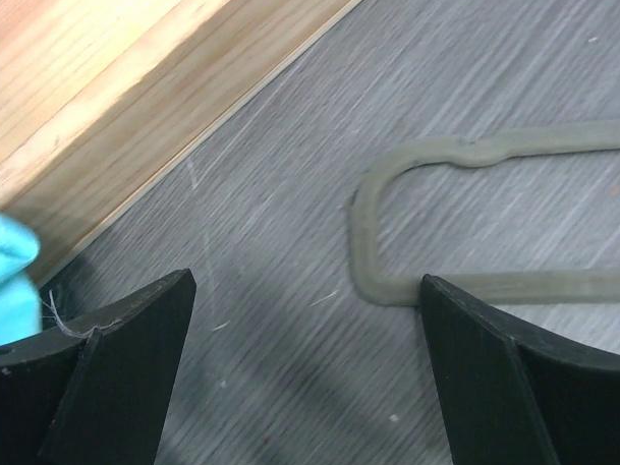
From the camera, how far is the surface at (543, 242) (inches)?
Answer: 6.1
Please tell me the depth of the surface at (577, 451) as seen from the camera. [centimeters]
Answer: 6.5
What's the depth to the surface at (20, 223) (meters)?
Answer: 0.163
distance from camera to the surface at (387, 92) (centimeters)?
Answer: 18.4
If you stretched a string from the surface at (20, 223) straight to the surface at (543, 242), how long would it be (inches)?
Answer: 8.3
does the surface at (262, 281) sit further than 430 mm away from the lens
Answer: Nope
